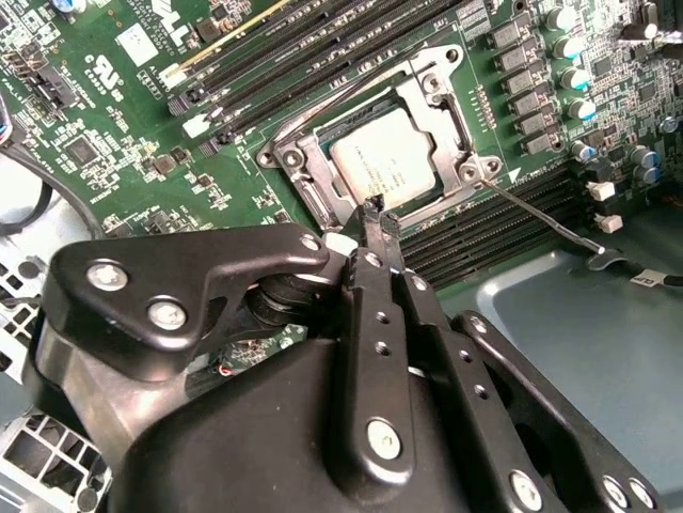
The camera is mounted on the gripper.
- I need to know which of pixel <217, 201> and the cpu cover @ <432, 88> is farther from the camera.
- pixel <217, 201>
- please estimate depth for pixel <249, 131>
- approximately 7.6 inches
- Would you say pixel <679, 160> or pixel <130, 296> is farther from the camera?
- pixel <679, 160>
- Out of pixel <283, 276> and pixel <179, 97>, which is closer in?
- pixel <283, 276>
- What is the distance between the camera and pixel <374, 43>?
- approximately 6.9 inches
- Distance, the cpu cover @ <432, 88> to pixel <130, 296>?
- approximately 6.1 inches
